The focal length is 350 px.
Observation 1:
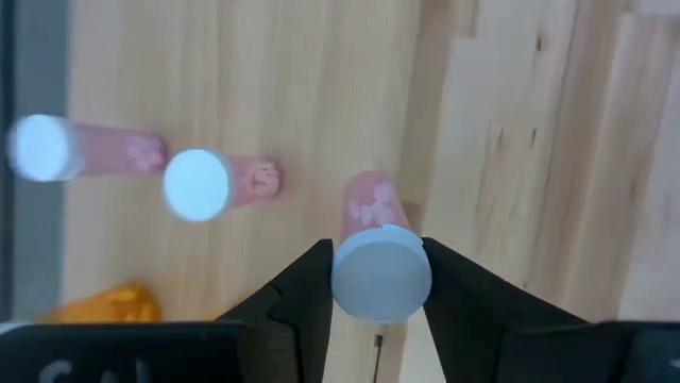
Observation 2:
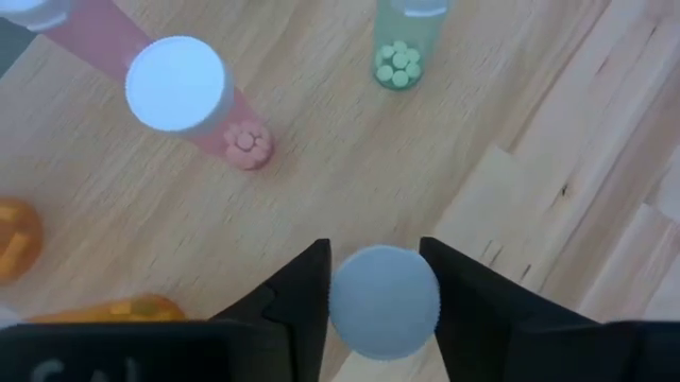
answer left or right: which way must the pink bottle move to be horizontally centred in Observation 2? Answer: Right.
